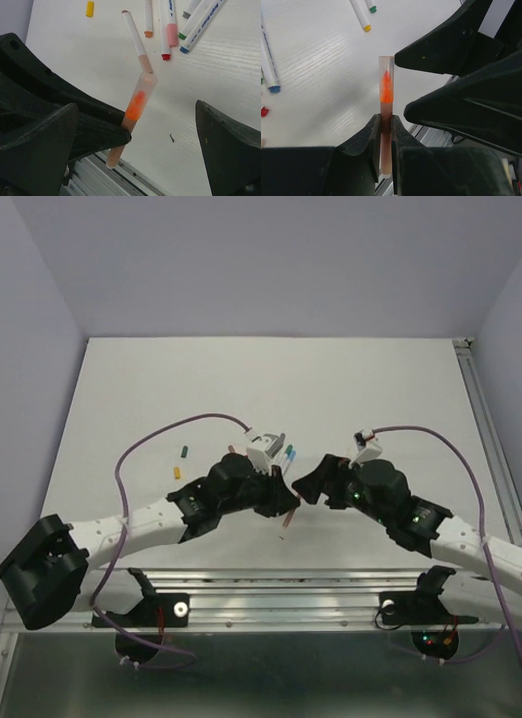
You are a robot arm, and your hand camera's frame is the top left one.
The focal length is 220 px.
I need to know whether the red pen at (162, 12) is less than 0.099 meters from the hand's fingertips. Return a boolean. False
